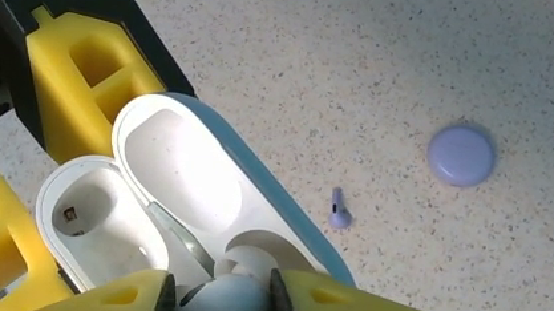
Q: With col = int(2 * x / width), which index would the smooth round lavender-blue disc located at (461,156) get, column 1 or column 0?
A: Column 1
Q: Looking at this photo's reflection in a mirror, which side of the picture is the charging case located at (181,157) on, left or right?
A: Right
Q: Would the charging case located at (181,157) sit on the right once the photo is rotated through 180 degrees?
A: Yes
